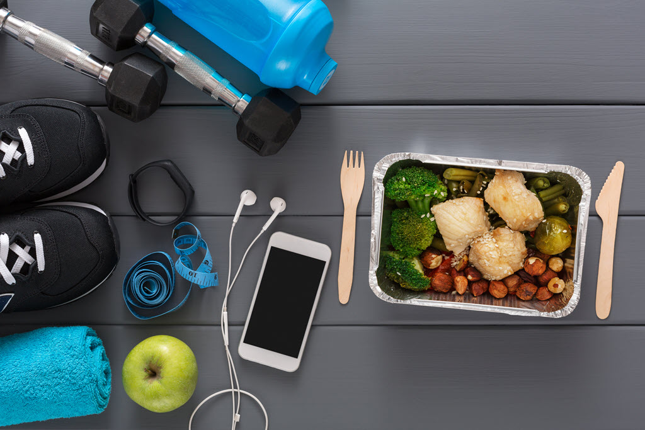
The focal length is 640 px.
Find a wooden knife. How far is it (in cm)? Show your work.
Pixel: (609, 237)
Opposite edges: (601, 318), (616, 162)
Size in pixels = √((616 − 601)² + (318 − 162)²) = 157 px
True size ≈ 16.2 cm
Distance from the camera = focal length × true size / size in pixels = 640 × 16.2 / 157 = 66.0 cm
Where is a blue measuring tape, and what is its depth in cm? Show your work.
Pixel: (160, 276)
Opposite edges: (128, 309), (206, 243)
Size in pixels = √((206 − 128)² + (309 − 243)²) = 102 px
True size ≈ 10.6 cm
Distance from the camera = focal length × true size / size in pixels = 640 × 10.6 / 102 = 66.5 cm
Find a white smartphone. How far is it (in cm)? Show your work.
Pixel: (285, 301)
Opposite edges: (266, 365), (302, 238)
Size in pixels = √((302 − 266)² + (365 − 238)²) = 132 px
True size ≈ 13.8 cm
Distance from the camera = focal length × true size / size in pixels = 640 × 13.8 / 132 = 66.9 cm
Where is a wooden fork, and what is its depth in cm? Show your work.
Pixel: (349, 220)
Opposite edges: (343, 303), (352, 151)
Size in pixels = √((352 − 343)² + (303 − 151)²) = 152 px
True size ≈ 15.8 cm
Distance from the camera = focal length × true size / size in pixels = 640 × 15.8 / 152 = 66.5 cm
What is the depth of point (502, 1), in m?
0.655
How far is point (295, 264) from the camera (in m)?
0.667
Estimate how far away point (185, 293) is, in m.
0.675
